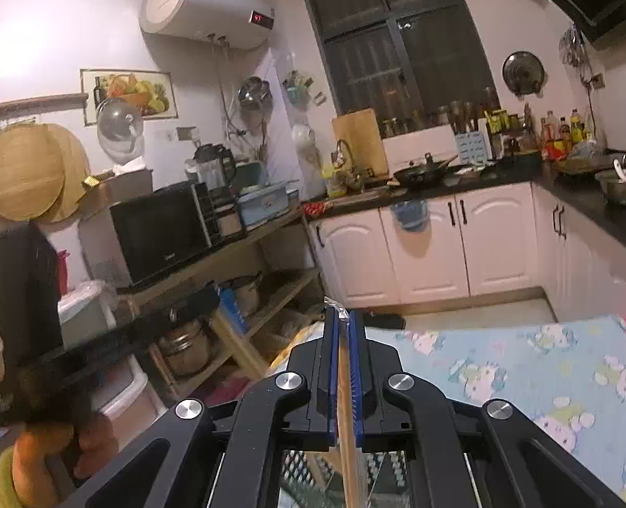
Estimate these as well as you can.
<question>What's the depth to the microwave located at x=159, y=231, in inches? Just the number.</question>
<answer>39.8</answer>
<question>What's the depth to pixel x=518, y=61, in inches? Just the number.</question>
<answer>55.3</answer>
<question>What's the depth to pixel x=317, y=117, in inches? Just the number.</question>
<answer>85.4</answer>
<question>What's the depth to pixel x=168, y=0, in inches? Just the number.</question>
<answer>43.3</answer>
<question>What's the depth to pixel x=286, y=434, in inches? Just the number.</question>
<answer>2.7</answer>
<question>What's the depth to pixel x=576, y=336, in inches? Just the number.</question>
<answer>17.5</answer>
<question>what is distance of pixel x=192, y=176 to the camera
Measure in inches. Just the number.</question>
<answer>58.7</answer>
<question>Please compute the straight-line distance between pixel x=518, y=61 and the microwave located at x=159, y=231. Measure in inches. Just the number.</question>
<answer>84.5</answer>
